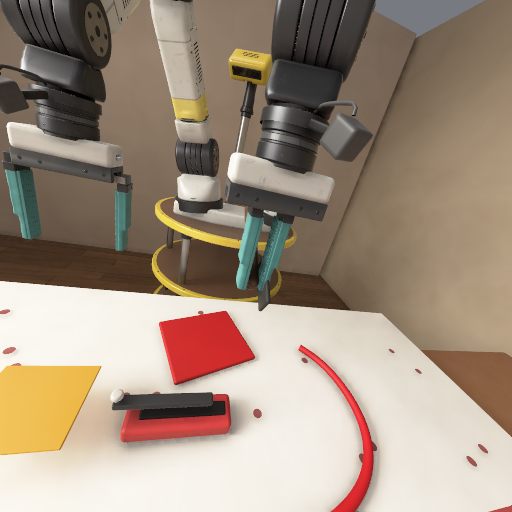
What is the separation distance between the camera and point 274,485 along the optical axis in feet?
1.024

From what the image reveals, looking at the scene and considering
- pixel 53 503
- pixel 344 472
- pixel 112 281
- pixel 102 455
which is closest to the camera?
pixel 53 503

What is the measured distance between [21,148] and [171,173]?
1897 millimetres

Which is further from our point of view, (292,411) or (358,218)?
(358,218)

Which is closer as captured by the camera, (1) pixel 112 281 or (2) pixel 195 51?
(2) pixel 195 51

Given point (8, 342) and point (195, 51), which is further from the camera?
point (195, 51)

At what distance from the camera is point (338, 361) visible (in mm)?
560

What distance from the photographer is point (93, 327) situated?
0.476 m

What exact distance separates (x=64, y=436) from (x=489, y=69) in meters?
2.454

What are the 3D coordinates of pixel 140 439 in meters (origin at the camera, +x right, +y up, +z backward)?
(-0.166, -0.263, -0.314)

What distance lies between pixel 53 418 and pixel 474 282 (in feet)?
6.086

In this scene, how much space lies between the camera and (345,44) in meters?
0.173

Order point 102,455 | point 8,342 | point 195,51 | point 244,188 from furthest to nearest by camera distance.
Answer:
1. point 195,51
2. point 8,342
3. point 102,455
4. point 244,188

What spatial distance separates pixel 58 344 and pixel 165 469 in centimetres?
31.1

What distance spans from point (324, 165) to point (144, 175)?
1732mm

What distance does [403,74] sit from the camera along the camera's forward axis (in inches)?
79.17

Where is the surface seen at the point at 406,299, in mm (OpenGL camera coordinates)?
(1159, -335, -1683)

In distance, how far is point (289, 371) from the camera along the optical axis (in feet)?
1.627

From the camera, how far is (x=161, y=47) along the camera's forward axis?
19.51 inches

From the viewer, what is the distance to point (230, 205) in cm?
87.8

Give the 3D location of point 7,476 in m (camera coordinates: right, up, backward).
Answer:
(-0.297, -0.263, -0.261)

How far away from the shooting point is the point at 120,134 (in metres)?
1.802

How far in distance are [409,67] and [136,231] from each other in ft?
9.657
